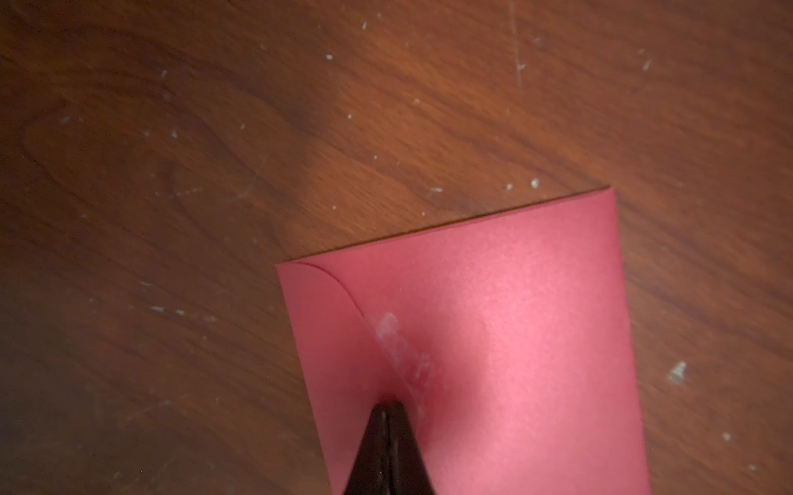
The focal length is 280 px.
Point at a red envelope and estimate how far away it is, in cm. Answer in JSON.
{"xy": [469, 318], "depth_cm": 9.0}
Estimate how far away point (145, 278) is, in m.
0.096
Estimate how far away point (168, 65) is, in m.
0.087
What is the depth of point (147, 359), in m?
0.099
